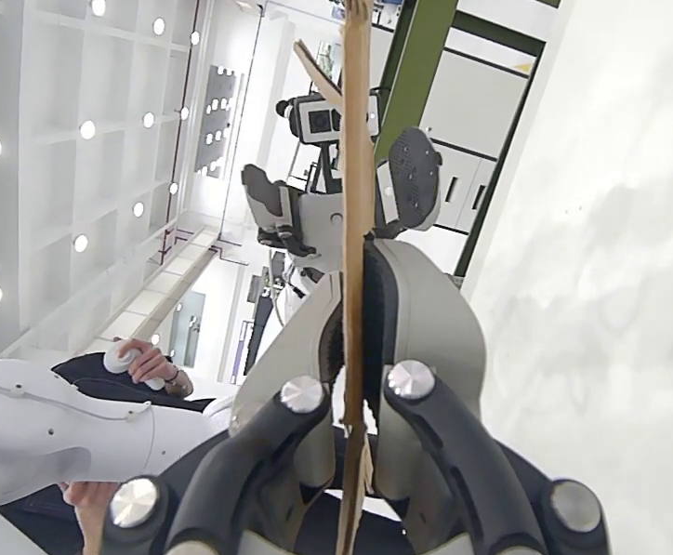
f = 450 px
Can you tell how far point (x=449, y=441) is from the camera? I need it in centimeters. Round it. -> 7 centimeters
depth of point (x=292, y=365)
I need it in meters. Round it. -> 0.10 meters
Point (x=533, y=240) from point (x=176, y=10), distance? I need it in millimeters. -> 8204 millimeters
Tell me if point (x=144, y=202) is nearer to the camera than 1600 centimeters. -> yes
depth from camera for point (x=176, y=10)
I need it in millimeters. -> 6997 millimeters
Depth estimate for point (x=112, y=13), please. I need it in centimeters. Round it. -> 616 centimeters
